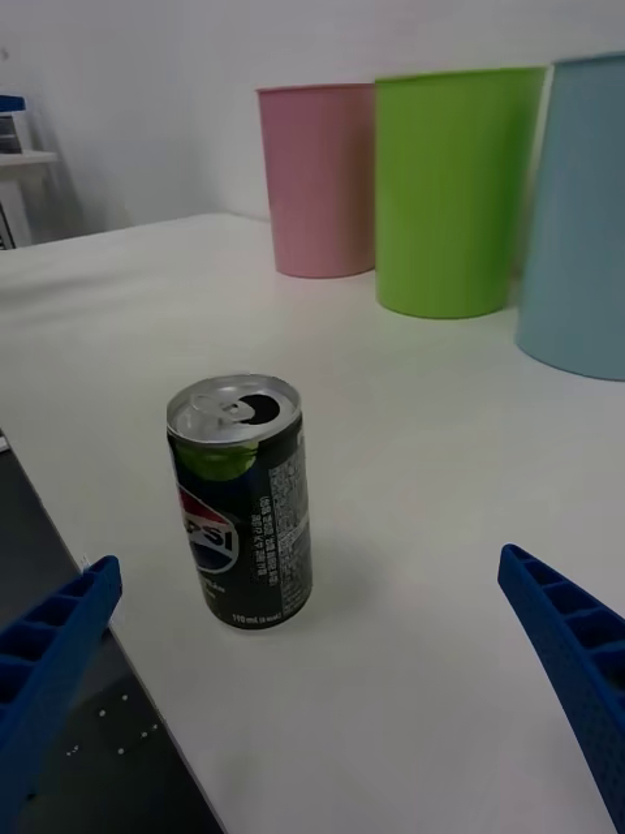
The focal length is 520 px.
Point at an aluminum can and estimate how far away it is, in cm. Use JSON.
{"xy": [241, 503], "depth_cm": 18.8}
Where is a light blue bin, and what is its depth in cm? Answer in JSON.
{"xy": [581, 216], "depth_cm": 37.7}
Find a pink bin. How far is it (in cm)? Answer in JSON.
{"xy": [319, 176], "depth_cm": 62.6}
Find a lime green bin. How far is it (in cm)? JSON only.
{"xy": [455, 189], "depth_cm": 48.1}
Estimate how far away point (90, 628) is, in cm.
11.9
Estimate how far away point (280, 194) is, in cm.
66.3
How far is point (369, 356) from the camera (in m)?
0.475
